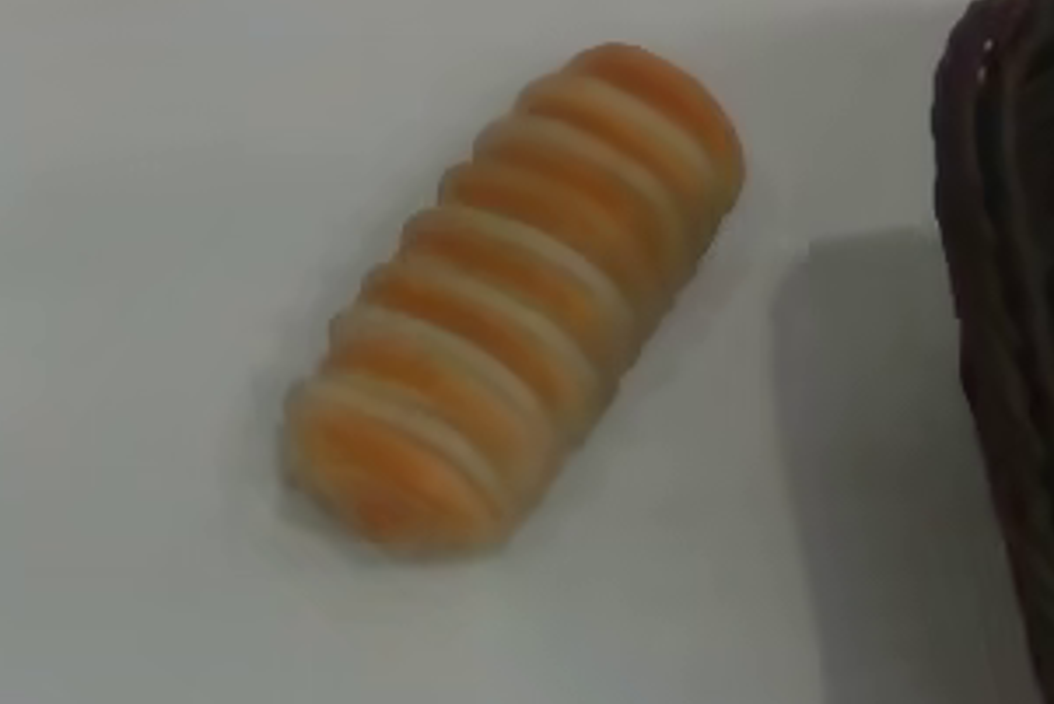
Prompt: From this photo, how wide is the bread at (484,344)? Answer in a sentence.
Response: Width-wise, the bread at (484,344) comes in at 6 cm.

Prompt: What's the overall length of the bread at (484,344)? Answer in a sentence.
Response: The true length of the bread at (484,344), not its pixel size, is 14 cm.

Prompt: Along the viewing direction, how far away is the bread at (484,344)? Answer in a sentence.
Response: Measured from the camera, the bread at (484,344) is 50 cm away.

